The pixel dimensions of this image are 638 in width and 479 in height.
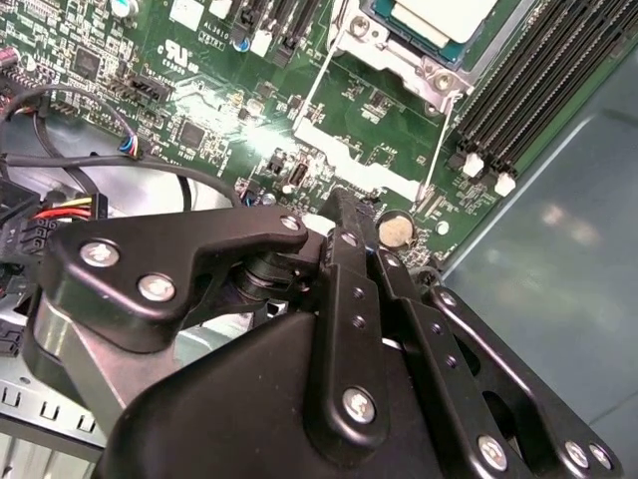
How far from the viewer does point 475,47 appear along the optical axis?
180 millimetres

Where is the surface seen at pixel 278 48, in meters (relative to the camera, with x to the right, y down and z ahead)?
(-0.017, -0.081, 0.169)

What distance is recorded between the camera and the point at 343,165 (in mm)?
212

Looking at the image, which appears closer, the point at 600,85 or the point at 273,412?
the point at 273,412

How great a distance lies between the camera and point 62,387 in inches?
2.90

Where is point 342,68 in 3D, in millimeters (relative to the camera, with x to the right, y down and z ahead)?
(12, -81, 188)

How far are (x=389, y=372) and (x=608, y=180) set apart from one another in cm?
14.1

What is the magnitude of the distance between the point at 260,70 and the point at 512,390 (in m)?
0.169

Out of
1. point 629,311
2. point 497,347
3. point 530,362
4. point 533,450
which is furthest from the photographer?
point 530,362

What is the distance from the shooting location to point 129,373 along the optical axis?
2.50 inches

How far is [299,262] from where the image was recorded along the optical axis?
0.113 metres

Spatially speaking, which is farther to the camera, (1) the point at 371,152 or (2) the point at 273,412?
(1) the point at 371,152

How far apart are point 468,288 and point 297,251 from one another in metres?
0.135

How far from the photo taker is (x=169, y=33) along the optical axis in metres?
0.183

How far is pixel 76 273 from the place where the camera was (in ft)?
0.207

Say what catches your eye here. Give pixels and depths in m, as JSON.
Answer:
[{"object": "cpu cover", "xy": [371, 30], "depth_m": 0.174}, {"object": "coin battery", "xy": [396, 231], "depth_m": 0.224}]

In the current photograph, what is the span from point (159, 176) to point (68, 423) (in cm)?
14.0

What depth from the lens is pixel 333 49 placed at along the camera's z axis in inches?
6.69
